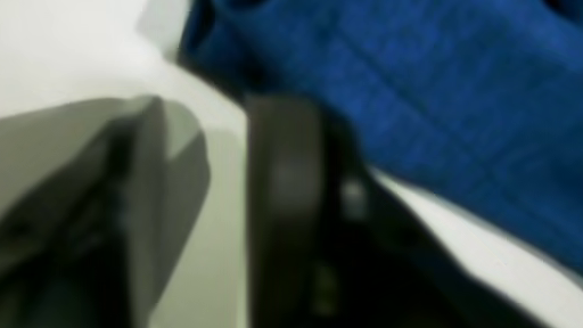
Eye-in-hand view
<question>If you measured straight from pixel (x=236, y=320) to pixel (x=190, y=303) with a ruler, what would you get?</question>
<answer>15 millimeters</answer>
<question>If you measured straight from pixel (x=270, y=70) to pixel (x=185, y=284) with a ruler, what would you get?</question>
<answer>52 millimeters</answer>
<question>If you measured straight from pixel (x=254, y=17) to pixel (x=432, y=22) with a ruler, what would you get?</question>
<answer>57 millimeters</answer>
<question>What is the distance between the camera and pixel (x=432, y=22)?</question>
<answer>169 millimeters</answer>
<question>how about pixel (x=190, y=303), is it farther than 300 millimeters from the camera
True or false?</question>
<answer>false</answer>
